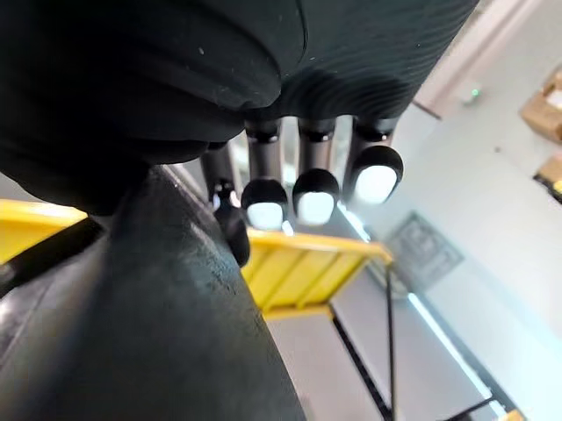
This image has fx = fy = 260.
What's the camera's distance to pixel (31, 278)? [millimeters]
Depth: 115 mm.
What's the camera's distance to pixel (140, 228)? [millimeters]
Depth: 71 mm.
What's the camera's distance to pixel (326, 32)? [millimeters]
Depth: 61 mm.
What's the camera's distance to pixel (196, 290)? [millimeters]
Depth: 68 mm.
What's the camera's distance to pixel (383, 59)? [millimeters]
Depth: 74 mm.
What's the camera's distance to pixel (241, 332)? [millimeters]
Depth: 71 mm.
